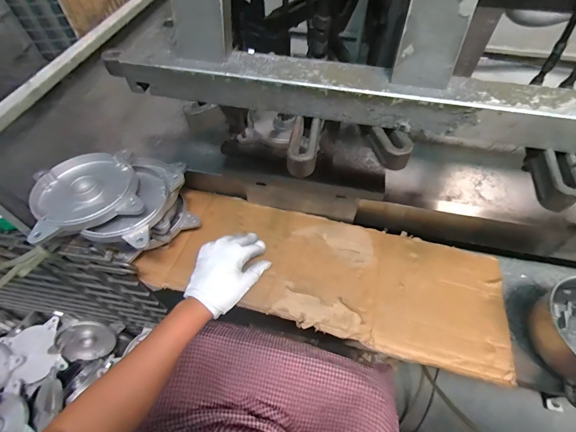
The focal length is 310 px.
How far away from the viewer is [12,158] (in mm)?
461

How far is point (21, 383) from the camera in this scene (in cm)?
76.3

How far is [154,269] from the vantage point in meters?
0.52

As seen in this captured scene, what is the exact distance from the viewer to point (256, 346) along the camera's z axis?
64.6 centimetres

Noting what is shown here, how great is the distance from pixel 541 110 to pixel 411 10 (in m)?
0.16

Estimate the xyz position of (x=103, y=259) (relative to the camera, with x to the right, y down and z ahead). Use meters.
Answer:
(-0.267, 0.063, 0.446)

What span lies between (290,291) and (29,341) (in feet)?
2.57

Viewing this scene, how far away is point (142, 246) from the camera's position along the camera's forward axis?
1.412 feet

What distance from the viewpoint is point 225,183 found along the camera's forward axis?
622 mm

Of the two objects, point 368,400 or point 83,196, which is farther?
point 368,400

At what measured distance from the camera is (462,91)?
31.0 centimetres

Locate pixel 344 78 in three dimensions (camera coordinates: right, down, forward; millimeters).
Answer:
(59, -145, 323)

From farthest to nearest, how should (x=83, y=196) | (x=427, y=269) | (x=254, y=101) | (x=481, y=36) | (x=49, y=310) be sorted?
(x=49, y=310) → (x=481, y=36) → (x=427, y=269) → (x=83, y=196) → (x=254, y=101)

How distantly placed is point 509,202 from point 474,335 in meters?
0.26

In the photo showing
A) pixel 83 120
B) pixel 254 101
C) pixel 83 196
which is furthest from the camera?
pixel 83 120

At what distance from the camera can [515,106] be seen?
29.7cm

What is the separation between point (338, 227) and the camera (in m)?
0.58

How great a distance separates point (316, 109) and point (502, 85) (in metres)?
0.19

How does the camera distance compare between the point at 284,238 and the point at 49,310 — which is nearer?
the point at 284,238

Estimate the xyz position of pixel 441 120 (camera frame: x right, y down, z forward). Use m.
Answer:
(0.158, -0.098, 0.314)

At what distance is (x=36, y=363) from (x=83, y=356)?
0.10 metres

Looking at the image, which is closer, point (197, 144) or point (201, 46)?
point (201, 46)

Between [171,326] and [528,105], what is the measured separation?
49.4 cm
